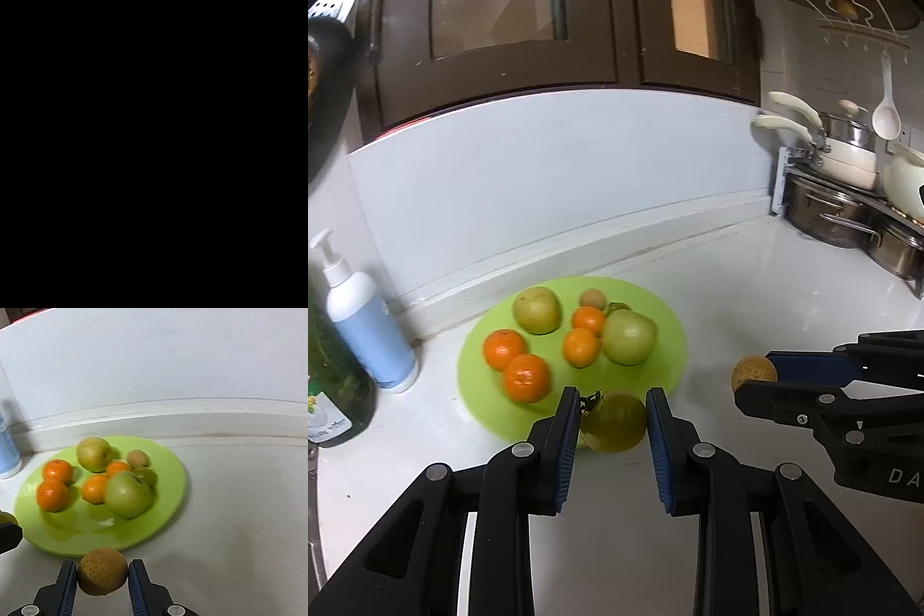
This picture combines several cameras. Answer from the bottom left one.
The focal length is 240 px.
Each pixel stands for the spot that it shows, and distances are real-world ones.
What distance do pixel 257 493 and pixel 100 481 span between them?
19.6 centimetres

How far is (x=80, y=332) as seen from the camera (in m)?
0.31

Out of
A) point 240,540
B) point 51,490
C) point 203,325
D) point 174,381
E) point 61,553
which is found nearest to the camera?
point 61,553

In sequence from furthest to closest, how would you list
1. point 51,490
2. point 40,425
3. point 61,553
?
point 40,425
point 51,490
point 61,553

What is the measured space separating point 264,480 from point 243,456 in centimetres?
5.7

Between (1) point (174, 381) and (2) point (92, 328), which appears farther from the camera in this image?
(1) point (174, 381)

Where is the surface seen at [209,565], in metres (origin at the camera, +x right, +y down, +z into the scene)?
(0.056, 0.094, 0.204)

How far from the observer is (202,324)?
305 mm

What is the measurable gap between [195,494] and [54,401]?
279 millimetres

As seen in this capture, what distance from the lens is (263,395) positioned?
365 mm

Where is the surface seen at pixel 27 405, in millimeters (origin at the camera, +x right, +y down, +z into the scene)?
(-220, -112, 375)

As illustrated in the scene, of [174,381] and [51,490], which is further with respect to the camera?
[174,381]

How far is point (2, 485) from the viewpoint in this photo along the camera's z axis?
1.123 ft

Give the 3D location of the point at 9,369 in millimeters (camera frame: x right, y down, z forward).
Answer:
(-236, -173, 332)

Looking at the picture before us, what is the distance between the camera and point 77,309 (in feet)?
0.94

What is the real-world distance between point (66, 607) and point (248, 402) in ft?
1.28

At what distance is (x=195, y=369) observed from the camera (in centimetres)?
34.9

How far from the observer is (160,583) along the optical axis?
0.628ft

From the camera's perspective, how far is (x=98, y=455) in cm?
30.6

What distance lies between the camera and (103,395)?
374 millimetres

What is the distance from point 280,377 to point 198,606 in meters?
0.36

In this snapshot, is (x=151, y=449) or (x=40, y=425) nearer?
(x=151, y=449)

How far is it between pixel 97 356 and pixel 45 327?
0.314ft
